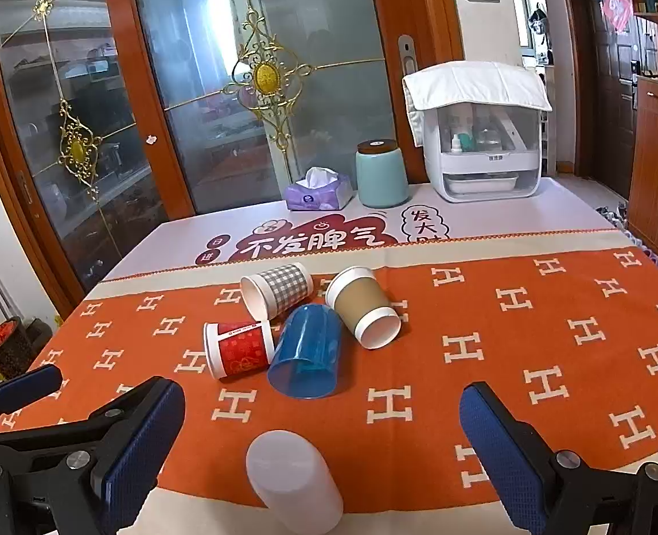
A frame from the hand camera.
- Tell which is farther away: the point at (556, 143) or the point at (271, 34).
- the point at (556, 143)
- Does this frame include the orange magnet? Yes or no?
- no
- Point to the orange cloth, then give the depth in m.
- (565, 356), 0.358 meters
